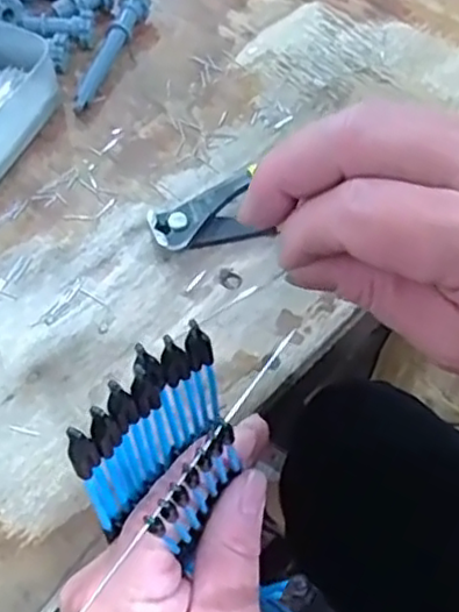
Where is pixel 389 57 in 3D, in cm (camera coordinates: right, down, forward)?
(9.9, -15.3, 46.1)

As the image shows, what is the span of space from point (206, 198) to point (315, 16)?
0.578 feet

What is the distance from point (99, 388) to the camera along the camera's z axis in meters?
0.348

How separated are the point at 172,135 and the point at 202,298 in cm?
11.5

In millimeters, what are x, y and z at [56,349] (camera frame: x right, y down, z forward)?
(-84, 21, 358)

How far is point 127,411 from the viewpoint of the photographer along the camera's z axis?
0.208 meters

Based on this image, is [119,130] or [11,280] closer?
[11,280]

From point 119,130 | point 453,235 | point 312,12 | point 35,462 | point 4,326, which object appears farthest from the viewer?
point 312,12

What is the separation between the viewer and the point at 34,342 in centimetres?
36.2

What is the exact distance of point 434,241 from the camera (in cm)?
18.3

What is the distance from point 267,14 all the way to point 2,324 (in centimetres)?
27.2

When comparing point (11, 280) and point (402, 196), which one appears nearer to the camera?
point (402, 196)

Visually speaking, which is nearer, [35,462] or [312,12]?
[35,462]

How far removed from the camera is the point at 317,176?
0.199m

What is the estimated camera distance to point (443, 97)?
0.442 meters

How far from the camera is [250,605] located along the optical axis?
0.230 meters

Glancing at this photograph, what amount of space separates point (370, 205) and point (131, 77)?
31.3 cm

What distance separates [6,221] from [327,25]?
0.242 m

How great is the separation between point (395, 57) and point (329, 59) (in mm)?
40

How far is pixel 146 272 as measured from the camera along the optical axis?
1.255ft

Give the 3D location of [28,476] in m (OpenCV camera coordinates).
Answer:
(-0.089, 0.076, 0.325)

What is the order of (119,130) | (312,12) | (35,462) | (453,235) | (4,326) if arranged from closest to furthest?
1. (453,235)
2. (35,462)
3. (4,326)
4. (119,130)
5. (312,12)

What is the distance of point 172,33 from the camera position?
1.589 ft
